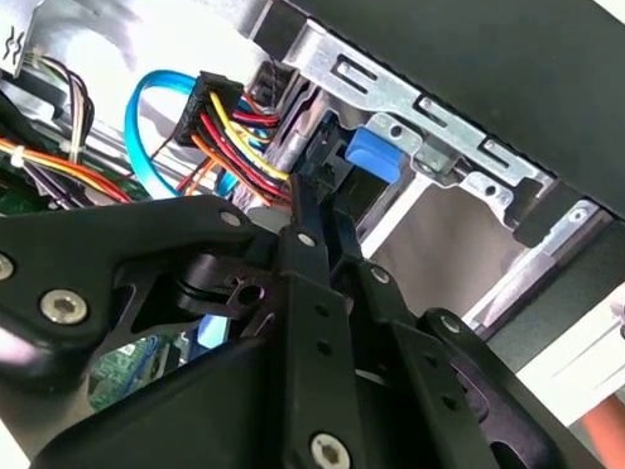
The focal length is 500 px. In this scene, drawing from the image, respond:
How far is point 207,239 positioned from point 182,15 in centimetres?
21.4

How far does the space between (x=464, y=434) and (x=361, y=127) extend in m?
0.093

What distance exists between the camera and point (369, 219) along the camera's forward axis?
167 mm

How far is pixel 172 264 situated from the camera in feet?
0.330

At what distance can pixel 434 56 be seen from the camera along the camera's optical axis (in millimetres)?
122

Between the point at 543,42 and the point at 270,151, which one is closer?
the point at 543,42

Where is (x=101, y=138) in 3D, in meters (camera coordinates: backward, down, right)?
(-0.305, -0.060, -0.133)

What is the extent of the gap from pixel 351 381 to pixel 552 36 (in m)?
0.095

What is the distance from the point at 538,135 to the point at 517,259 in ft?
0.148

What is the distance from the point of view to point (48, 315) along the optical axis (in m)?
0.066

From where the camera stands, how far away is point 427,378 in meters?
0.089

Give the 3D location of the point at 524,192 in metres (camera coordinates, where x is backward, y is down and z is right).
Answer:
(-0.152, -0.012, 0.062)

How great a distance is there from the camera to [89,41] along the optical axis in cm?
27.7

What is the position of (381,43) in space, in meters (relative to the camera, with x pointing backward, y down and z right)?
(-0.121, -0.045, 0.016)

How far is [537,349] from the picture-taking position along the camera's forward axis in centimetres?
16.9

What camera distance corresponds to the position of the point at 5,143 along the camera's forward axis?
0.202 metres

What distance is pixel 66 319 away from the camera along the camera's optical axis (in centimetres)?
6.7

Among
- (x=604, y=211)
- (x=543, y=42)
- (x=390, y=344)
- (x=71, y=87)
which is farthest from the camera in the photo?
(x=71, y=87)

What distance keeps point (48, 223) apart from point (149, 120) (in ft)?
0.777

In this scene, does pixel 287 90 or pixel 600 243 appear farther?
pixel 287 90

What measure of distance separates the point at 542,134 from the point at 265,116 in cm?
10.6

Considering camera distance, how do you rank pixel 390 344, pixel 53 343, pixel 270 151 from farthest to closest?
1. pixel 270 151
2. pixel 390 344
3. pixel 53 343

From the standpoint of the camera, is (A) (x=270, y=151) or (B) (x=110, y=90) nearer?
(A) (x=270, y=151)
